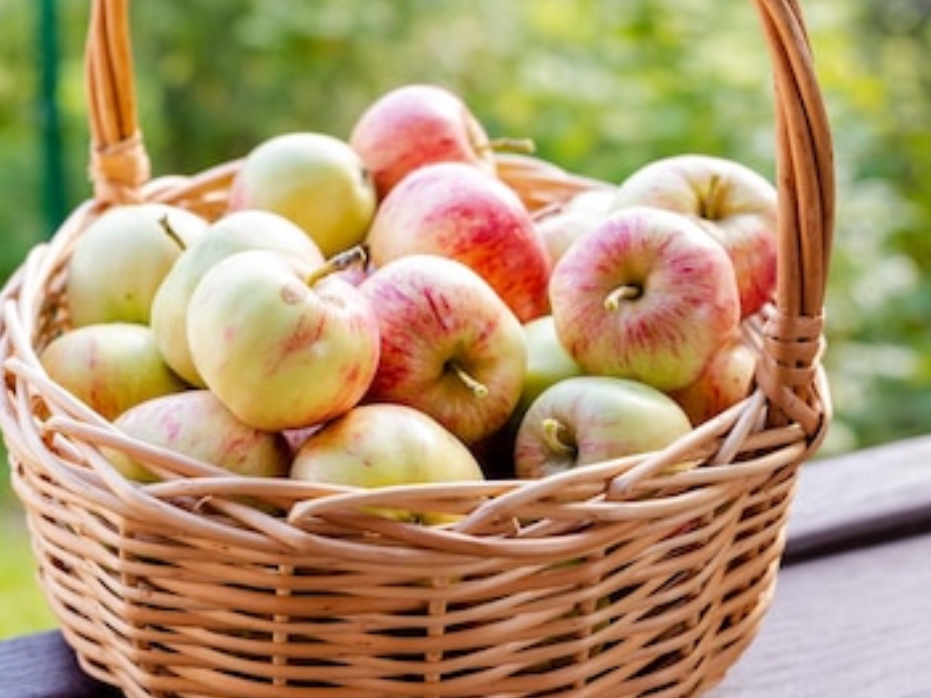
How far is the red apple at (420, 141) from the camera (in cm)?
104.7
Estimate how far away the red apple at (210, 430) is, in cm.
77.9
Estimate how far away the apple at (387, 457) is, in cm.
74.7
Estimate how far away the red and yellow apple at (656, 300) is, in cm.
81.8
